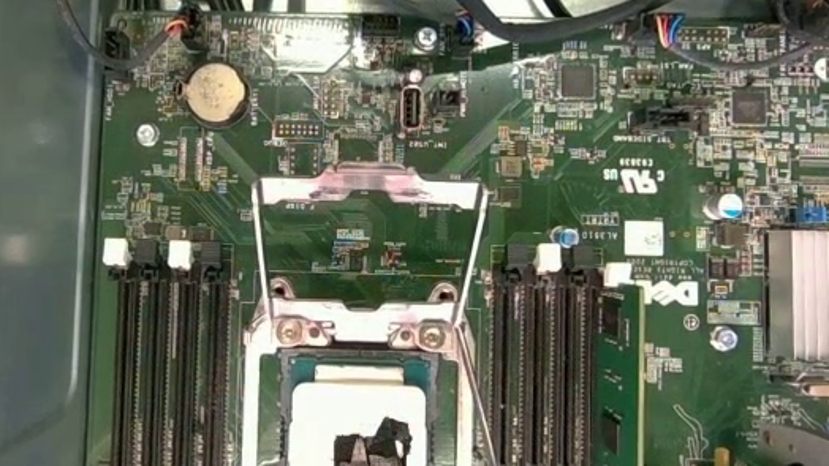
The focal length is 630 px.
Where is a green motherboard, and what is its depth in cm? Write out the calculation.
Location: (568, 206)
Opposite edges: (95, 284), (783, 300)
Span in the image = sqrt((783 - 95)^2 + (300 - 284)^2) = 688 px
Real span: about 22.6 cm
Distance from the camera = focal length * real span / span in the image = 630 * 22.6 / 688 = 20.7 cm
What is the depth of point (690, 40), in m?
0.21
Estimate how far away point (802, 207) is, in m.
0.21
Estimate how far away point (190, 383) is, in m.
0.21
